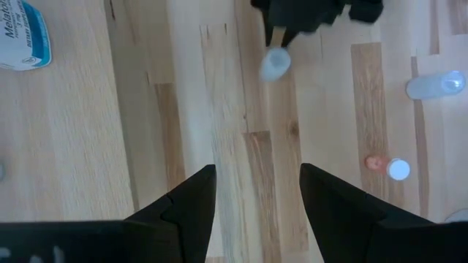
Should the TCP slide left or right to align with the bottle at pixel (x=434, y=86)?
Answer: right
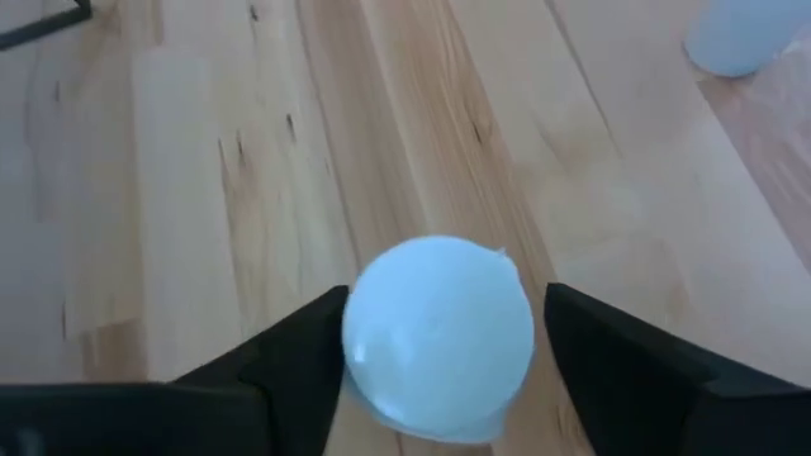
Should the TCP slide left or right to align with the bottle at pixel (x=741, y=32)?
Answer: right
